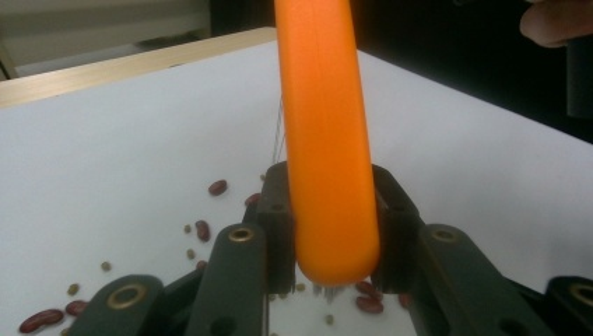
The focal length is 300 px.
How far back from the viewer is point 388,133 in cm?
32.3

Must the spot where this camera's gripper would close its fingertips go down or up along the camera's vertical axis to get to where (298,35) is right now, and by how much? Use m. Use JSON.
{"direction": "up", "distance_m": 0.046}

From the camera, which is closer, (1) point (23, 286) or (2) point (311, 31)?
(2) point (311, 31)

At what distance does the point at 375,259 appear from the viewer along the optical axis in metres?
0.08

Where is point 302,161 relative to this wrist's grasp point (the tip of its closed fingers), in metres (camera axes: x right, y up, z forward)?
(-0.009, 0.008, -0.031)

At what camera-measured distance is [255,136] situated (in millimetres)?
289

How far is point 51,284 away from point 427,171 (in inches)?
11.48

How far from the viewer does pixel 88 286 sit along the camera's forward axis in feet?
0.55

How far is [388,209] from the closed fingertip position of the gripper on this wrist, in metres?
0.04

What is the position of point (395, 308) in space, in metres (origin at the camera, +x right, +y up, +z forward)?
(0.060, -0.085, 0.181)

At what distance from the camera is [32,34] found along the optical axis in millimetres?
1097

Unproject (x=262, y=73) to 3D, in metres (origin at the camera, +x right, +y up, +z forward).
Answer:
(-0.043, 0.121, 0.391)

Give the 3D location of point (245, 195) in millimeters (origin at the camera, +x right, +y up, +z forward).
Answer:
(-38, -21, 232)

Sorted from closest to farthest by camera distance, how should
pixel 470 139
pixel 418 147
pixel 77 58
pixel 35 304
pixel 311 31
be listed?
pixel 311 31 < pixel 35 304 < pixel 418 147 < pixel 470 139 < pixel 77 58

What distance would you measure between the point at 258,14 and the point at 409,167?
117.0cm

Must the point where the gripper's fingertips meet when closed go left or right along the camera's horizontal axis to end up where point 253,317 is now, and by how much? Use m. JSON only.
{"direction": "left", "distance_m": 0.017}

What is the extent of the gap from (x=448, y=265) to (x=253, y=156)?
22.0 cm

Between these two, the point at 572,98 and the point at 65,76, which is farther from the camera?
the point at 65,76

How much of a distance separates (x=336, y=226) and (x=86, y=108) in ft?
1.01

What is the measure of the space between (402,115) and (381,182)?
0.29 metres

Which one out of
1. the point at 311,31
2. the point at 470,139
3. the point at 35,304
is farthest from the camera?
the point at 470,139

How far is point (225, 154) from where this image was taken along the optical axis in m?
0.26

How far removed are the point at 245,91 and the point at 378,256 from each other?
30.5 centimetres

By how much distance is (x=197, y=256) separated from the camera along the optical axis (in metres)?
0.19

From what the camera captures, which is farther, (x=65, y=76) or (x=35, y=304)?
(x=65, y=76)

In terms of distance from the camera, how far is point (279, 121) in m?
0.32

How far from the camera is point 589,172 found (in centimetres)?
32.1
